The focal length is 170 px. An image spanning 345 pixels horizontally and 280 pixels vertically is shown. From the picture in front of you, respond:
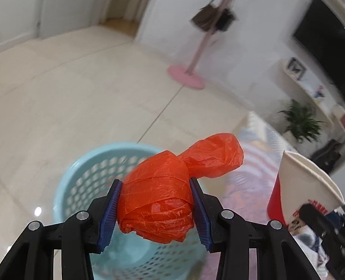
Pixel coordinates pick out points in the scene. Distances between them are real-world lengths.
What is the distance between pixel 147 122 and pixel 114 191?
805mm

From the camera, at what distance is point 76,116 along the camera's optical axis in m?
0.711

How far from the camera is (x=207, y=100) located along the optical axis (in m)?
1.354

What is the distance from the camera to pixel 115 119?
2.645ft

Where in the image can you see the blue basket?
[90, 176]

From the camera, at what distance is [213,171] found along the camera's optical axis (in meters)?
0.142

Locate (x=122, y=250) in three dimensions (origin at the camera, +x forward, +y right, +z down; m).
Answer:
(0.269, -0.092, 0.216)

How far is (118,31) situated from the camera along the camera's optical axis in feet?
5.758

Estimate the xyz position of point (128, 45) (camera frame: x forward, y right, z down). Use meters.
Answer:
(1.514, -0.434, -0.976)

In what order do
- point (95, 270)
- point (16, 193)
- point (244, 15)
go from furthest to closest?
point (244, 15) > point (16, 193) > point (95, 270)

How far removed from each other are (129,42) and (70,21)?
75.1 cm

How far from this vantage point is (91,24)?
1649mm

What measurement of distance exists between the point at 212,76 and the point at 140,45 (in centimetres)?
84.5

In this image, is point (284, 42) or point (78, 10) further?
point (78, 10)

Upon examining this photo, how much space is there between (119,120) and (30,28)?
4.727 feet

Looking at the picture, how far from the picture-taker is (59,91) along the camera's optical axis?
760mm

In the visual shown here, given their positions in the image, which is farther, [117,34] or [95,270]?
[117,34]

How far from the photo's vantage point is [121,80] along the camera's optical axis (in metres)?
1.050
